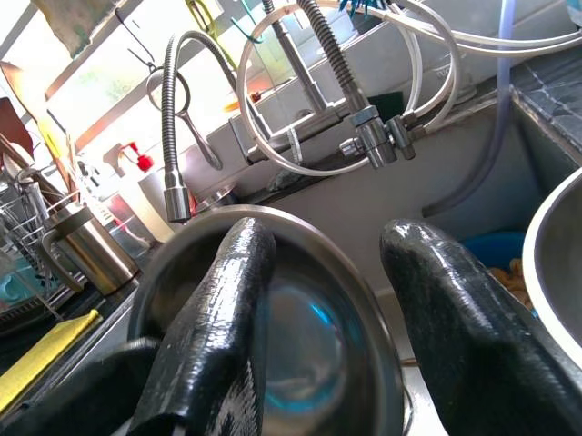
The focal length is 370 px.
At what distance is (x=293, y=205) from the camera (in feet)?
1.820

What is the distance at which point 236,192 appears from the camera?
632mm

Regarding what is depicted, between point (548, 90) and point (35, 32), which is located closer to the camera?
point (548, 90)

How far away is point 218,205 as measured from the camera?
1.983ft

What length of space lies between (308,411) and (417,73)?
1.393 feet

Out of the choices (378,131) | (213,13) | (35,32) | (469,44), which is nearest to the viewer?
(378,131)

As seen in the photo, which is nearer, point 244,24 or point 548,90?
point 548,90

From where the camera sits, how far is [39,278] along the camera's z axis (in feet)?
2.235

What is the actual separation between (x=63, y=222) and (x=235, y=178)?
28.9 centimetres

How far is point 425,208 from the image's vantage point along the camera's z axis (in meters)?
0.493

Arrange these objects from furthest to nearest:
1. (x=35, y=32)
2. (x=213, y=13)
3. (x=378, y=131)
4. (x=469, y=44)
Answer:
1. (x=35, y=32)
2. (x=213, y=13)
3. (x=469, y=44)
4. (x=378, y=131)

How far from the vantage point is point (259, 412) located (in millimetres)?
69

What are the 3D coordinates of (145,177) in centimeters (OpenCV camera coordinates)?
(-24.7, -5.9, 61.6)

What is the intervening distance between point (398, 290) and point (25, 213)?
73.7cm

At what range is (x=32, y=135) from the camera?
724 mm

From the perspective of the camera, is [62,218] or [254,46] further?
[62,218]

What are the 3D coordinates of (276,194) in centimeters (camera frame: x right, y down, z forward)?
(-1.9, -2.7, 55.9)

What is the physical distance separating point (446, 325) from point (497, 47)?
414 mm

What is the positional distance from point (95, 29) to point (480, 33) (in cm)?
57.4

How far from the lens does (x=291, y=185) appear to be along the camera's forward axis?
0.546 m

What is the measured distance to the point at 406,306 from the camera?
3.29 inches

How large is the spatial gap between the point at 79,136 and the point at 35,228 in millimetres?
219

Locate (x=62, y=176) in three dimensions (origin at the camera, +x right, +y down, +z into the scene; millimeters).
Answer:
(-449, -70, 708)
